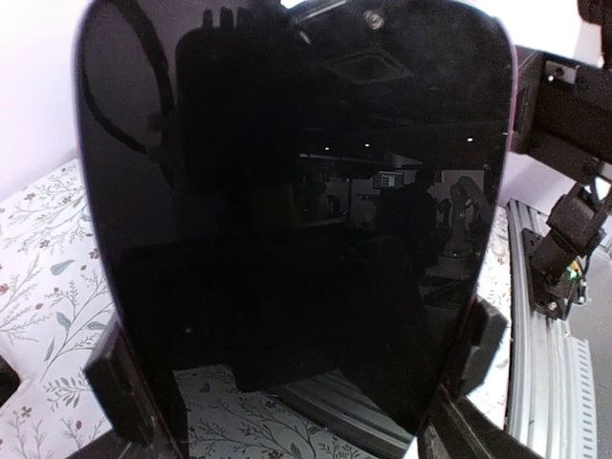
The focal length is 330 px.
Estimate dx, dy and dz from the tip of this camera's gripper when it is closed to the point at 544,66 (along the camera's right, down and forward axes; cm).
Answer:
(13.8, -14.3, 4.2)

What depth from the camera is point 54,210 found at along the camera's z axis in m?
0.36

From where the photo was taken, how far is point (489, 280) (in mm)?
396

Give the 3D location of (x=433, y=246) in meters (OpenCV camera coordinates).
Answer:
(0.027, 0.004, 0.065)

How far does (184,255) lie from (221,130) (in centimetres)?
2.6

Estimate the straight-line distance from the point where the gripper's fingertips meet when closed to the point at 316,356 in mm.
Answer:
29

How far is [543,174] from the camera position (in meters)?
0.55

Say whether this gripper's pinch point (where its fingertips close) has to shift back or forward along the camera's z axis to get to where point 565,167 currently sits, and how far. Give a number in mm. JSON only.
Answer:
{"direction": "forward", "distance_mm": 54}

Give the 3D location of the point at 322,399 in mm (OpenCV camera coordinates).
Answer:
(5, 47, 79)

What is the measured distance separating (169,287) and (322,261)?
0.106 ft

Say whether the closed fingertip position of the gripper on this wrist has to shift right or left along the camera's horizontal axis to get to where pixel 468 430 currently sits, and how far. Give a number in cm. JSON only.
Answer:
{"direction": "right", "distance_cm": 3.5}

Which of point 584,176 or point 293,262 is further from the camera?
point 584,176

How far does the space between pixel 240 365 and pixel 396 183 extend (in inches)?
2.18

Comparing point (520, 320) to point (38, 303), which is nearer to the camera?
point (38, 303)

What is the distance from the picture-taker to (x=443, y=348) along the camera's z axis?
0.238ft

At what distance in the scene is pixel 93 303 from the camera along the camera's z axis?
27.7 cm

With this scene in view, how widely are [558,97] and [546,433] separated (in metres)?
0.32

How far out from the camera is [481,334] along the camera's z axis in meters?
0.07

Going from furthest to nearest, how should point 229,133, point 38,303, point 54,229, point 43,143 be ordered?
point 43,143 > point 54,229 > point 38,303 > point 229,133

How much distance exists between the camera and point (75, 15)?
349mm

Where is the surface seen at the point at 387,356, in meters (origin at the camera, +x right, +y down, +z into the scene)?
(0.021, 0.032, 0.074)

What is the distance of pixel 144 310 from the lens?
0.210 feet

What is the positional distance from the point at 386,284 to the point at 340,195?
2.2cm

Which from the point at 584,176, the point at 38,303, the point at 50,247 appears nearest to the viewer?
the point at 584,176

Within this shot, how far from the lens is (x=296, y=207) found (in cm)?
6.1

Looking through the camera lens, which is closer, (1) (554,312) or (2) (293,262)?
(2) (293,262)

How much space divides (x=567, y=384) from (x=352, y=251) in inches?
16.42
